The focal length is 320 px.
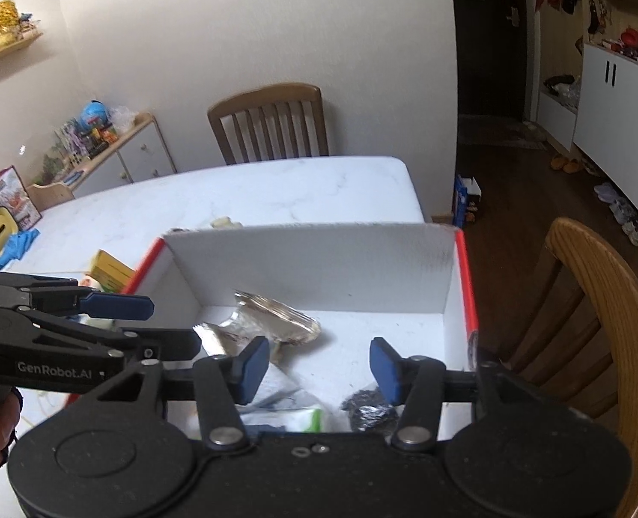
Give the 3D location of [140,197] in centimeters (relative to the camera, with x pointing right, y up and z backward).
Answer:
(-40.7, 14.2, -63.8)

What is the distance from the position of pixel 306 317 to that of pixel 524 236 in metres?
1.51

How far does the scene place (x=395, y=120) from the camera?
1.16 metres

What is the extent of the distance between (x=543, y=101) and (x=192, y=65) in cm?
263.7

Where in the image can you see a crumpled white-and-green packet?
(302, 420)

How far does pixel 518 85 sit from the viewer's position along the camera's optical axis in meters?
2.11

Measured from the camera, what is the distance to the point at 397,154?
127.0 cm

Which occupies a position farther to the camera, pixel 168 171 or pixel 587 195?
pixel 587 195

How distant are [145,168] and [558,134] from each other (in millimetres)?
2806

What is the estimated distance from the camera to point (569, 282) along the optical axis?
107.9cm

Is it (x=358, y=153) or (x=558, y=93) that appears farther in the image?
(x=558, y=93)

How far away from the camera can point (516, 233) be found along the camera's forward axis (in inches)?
54.60

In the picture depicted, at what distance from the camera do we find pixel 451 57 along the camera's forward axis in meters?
0.94

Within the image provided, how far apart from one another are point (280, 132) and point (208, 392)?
4.091ft

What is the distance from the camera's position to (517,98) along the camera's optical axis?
2.19m

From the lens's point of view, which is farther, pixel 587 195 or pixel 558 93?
pixel 558 93

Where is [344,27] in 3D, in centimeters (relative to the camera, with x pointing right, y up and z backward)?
(8.7, 83.6, -92.5)

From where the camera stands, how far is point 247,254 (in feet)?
0.96
